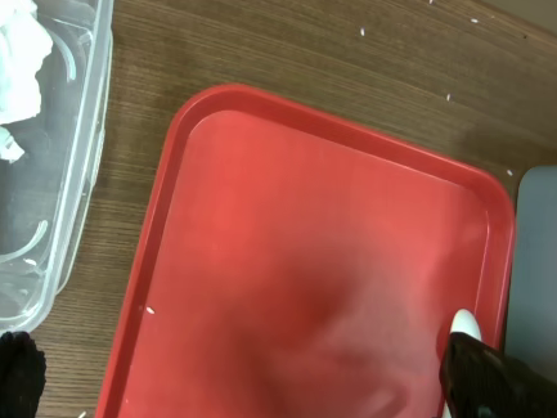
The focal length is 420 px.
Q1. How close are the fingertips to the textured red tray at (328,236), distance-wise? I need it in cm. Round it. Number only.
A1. 23

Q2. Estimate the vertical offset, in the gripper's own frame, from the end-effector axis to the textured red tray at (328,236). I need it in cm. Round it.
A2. 9 down

